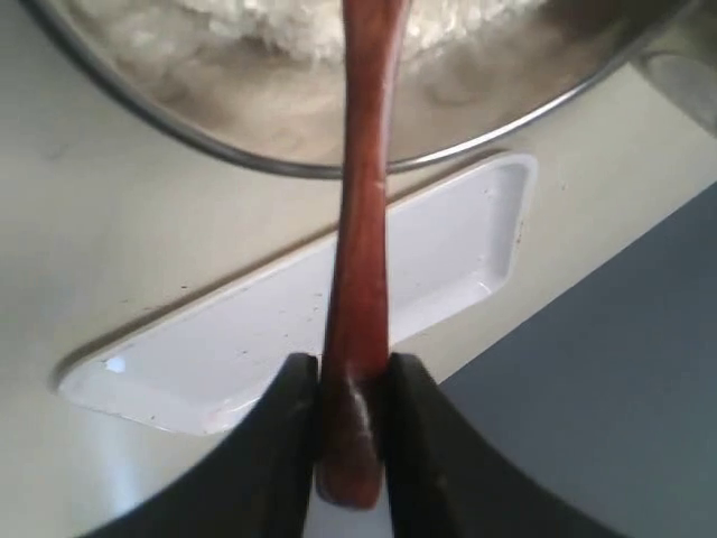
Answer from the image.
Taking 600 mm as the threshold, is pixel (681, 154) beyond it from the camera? no
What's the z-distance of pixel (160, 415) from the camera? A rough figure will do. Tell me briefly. 348 mm, roughly.
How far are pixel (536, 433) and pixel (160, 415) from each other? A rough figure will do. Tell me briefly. Around 412 mm, point to point.
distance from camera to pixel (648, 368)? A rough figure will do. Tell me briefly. Approximately 526 mm.
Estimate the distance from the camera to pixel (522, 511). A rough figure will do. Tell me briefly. Somewhere near 64 mm.
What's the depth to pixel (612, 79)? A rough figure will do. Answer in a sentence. I'd say 265 mm.
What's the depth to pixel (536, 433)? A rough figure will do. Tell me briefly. Roughly 596 mm.
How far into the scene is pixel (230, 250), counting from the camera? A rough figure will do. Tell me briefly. Approximately 242 mm.
